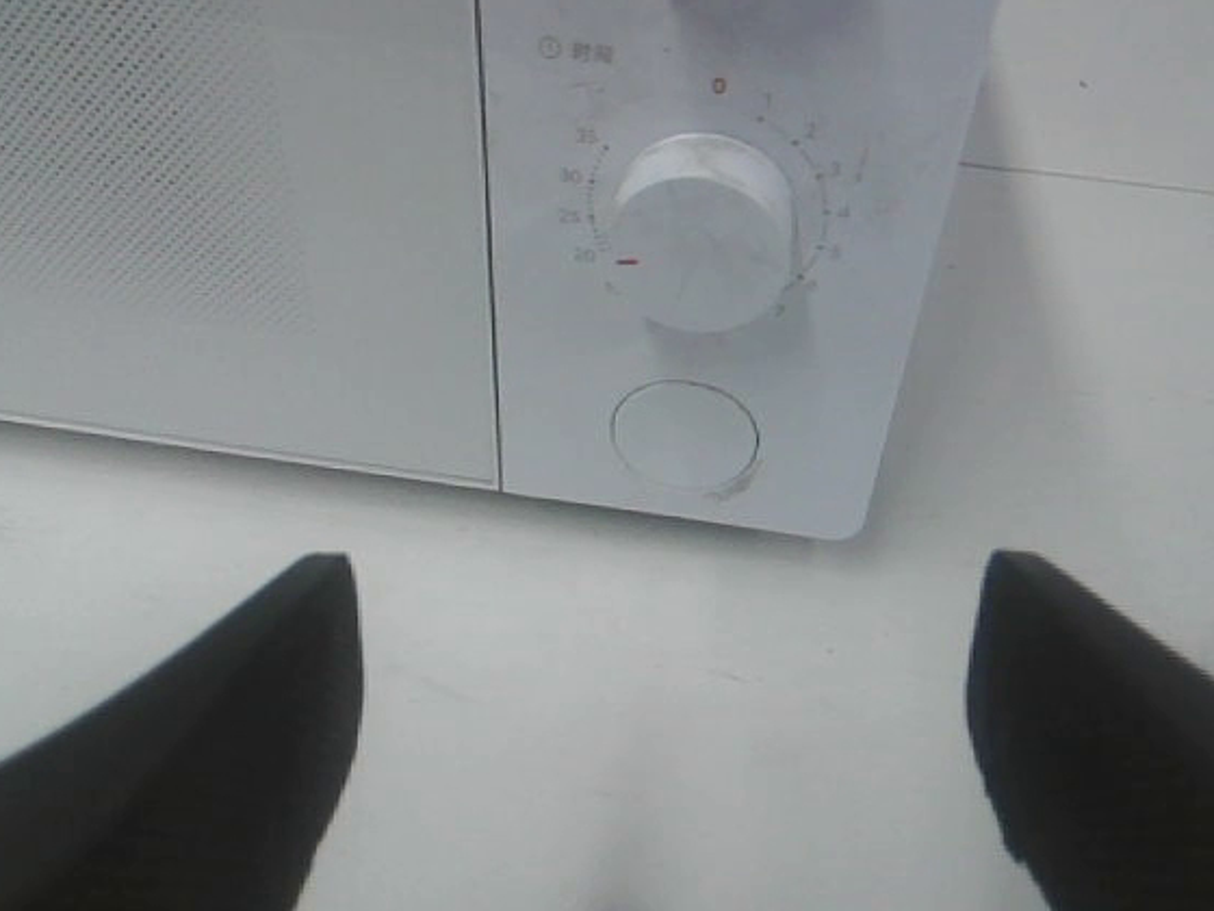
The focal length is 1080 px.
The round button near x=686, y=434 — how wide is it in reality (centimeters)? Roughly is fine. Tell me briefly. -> Somewhere near 4 cm.
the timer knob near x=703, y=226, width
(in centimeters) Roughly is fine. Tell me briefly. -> roughly 4 cm
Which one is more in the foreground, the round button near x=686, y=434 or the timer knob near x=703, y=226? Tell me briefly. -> The timer knob is nearer the lens.
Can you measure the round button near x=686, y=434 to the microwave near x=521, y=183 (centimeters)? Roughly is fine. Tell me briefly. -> Looks like 7 cm.
